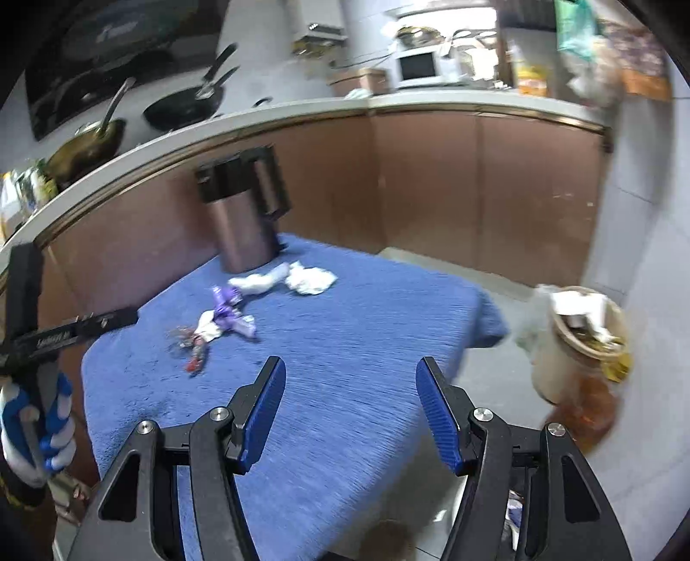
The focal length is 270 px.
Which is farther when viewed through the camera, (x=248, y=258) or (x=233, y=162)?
(x=248, y=258)

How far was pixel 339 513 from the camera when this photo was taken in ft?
0.54

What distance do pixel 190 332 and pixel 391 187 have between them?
0.97 metres

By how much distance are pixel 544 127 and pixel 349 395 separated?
0.91m

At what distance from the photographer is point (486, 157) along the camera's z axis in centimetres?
73.8

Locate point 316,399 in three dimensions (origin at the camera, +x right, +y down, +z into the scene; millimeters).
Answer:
(-36, 111, 263)

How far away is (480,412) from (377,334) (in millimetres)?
256

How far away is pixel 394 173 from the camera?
3.325ft

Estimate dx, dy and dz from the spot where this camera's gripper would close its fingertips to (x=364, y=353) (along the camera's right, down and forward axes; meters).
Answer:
(0.016, 0.034, 0.177)

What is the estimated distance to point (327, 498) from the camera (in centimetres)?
17.5

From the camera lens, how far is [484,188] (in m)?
0.81

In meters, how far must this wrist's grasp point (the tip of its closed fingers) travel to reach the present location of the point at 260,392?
0.05

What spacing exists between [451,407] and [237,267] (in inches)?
20.75

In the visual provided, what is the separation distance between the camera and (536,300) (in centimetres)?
67.4

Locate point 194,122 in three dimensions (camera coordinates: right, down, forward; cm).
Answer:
(-52.9, -58.0, 64.7)

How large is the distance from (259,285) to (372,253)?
83.1cm

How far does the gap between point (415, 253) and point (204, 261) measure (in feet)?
2.91

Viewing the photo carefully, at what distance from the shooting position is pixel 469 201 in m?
0.88

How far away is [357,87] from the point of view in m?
1.08

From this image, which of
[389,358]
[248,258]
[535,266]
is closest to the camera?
[389,358]

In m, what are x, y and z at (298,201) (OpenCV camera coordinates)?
(-0.166, -0.295, 0.810)

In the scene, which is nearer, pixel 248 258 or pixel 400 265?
pixel 400 265

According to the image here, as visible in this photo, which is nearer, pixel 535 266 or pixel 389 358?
pixel 389 358

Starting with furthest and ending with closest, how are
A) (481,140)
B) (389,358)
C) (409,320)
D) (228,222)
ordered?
(481,140) → (228,222) → (409,320) → (389,358)

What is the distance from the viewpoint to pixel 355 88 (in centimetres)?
108.9

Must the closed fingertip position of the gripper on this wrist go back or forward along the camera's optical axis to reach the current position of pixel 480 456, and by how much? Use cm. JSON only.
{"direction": "back", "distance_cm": 7.3}

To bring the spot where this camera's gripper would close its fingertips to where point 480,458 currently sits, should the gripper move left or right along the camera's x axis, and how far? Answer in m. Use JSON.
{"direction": "right", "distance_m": 0.034}
